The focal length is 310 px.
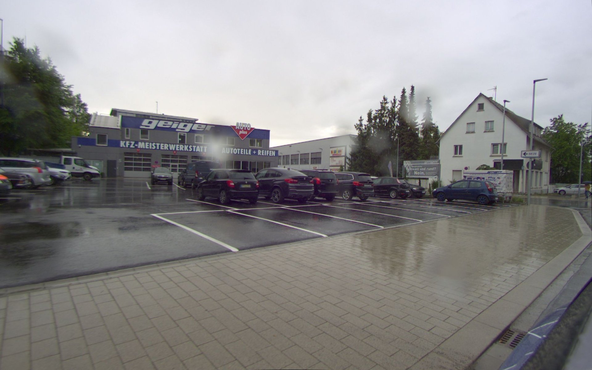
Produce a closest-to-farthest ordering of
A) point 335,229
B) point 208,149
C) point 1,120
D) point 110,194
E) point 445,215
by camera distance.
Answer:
1. point 335,229
2. point 445,215
3. point 1,120
4. point 110,194
5. point 208,149

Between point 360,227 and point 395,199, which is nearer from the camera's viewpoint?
point 360,227

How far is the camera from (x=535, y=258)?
20.0 metres

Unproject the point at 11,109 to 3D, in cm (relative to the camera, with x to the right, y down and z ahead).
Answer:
(-3025, -744, 3303)

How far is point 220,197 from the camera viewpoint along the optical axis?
1309cm

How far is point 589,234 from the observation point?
30.5ft

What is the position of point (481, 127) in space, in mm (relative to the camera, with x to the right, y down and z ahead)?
(23307, -6353, 37693)

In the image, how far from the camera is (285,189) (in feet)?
45.5

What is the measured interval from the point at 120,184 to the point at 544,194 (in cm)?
5162

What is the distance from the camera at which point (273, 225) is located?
27.0 feet

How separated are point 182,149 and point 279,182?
33.5 metres

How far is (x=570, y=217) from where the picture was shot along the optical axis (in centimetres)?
1379

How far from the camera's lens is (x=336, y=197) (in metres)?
19.3

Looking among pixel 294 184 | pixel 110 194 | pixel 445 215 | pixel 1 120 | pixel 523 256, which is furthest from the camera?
pixel 110 194

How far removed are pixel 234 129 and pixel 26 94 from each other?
85.9ft

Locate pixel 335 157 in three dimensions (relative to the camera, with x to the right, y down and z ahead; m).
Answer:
(10.38, -5.48, 72.53)

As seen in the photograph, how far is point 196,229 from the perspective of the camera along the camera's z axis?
7.13 m

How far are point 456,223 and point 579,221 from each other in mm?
6564

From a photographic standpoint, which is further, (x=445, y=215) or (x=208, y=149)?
(x=208, y=149)

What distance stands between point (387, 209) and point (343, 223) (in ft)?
14.7

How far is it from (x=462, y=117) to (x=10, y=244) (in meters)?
44.2

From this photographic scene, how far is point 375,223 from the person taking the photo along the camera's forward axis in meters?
9.23

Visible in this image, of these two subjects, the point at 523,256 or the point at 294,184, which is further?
the point at 523,256
